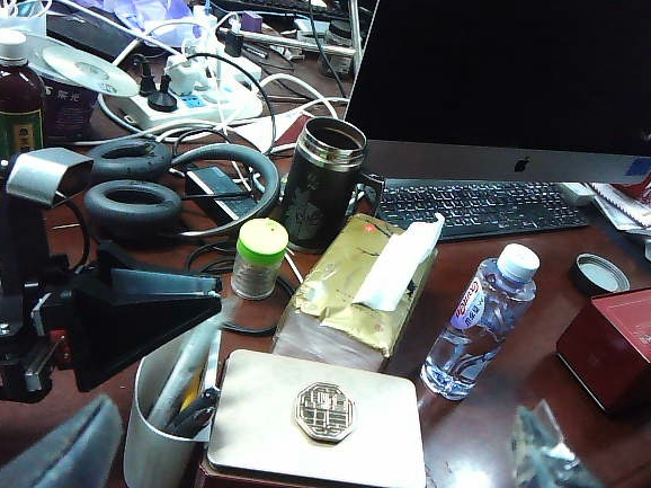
The real width of the steel-and-black tumbler is roughly 3.2 in.
From the image, the width of the tan emblem lid is estimated at 1.7 in.
From the viewpoint of this photo, the white ribbed pen holder is 13.0 in away.
The distance from the camera to the tissue pack is 19.3 in.
Comparing how far the steel-and-black tumbler and the tan emblem lid are from the camera, the farther is the steel-and-black tumbler.
